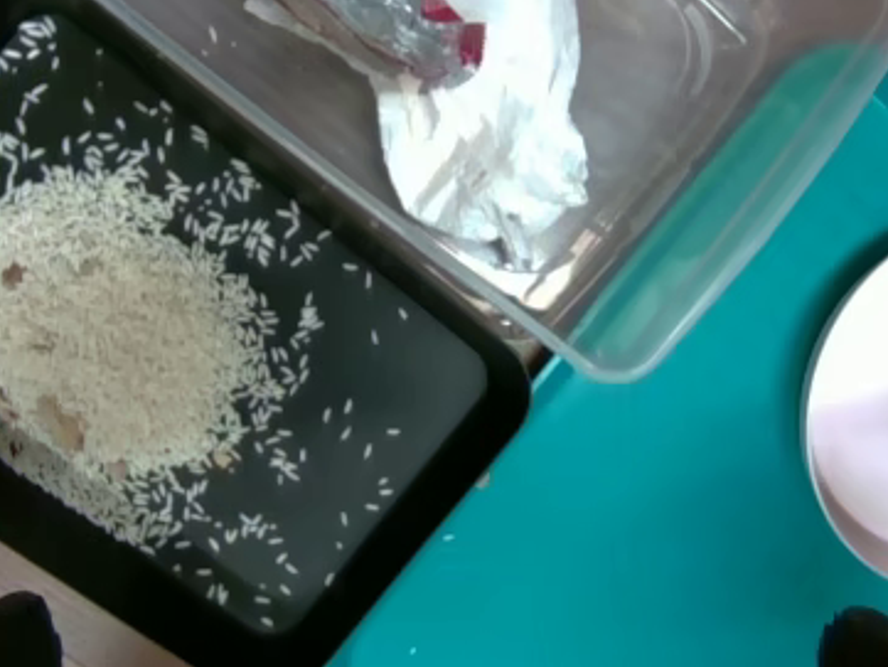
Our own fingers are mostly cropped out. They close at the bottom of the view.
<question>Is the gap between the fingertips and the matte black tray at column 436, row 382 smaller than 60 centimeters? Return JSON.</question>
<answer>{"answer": true}</answer>
